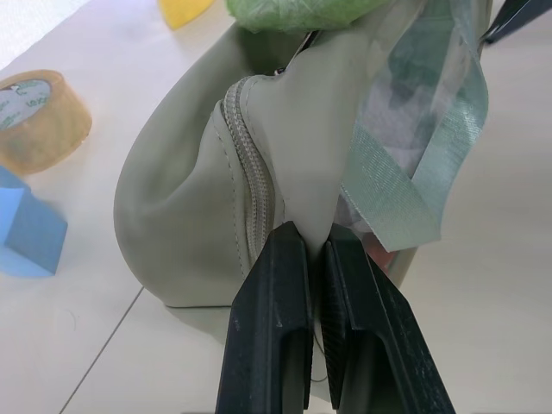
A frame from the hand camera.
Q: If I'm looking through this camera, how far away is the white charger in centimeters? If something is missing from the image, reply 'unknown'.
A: unknown
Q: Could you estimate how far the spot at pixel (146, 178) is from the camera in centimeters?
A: 10.4 cm
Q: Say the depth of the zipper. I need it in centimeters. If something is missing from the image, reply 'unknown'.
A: 10.2 cm
